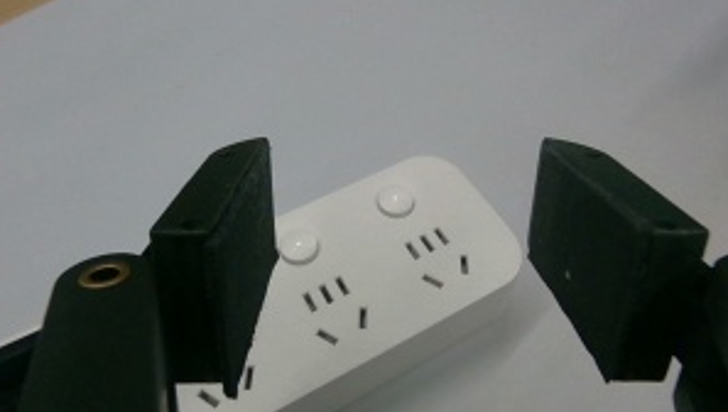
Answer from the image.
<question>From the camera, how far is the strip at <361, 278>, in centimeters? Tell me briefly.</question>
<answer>It's about 19.7 cm away.</answer>
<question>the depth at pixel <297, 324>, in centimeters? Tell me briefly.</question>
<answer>Its depth is about 18.7 cm.</answer>
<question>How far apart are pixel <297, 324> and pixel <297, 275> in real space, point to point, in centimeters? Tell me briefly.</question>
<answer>~1.9 cm</answer>
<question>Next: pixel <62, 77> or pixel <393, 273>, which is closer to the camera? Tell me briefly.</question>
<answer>The closer one is pixel <393, 273>.</answer>
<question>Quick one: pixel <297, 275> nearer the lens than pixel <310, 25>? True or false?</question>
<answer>True.</answer>
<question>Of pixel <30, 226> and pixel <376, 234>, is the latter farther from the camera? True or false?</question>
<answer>False.</answer>
